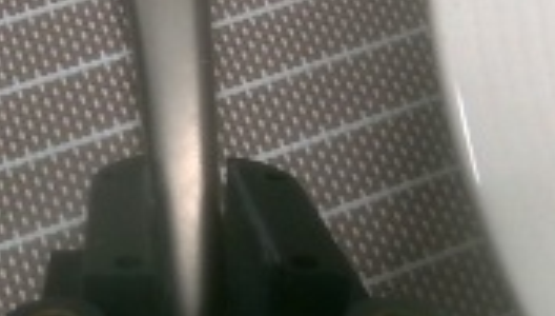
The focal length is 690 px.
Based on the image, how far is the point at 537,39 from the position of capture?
0.10 meters

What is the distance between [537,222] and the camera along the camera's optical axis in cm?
8.9

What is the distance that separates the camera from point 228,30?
0.394 ft

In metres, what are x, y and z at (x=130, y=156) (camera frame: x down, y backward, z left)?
(0.000, -0.098, 0.021)

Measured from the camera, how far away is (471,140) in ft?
0.29

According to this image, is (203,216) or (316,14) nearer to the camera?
(203,216)

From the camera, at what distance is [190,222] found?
0.09m

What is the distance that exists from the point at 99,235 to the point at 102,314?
0.038 ft

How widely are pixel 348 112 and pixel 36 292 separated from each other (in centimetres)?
6.1

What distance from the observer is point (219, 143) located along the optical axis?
10.1 centimetres

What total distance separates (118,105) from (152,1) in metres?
0.02

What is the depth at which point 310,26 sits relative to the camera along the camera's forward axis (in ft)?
0.41

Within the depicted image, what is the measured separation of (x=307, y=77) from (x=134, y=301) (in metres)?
0.06

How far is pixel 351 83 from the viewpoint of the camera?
0.12 m

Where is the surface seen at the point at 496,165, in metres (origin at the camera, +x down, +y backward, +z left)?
(0.001, -0.089, -0.025)

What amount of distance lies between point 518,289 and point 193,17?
6.2cm

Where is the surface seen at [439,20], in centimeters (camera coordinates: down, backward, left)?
(-1.7, -9.1, -1.9)

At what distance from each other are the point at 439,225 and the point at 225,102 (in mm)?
42

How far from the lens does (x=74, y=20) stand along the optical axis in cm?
11.6
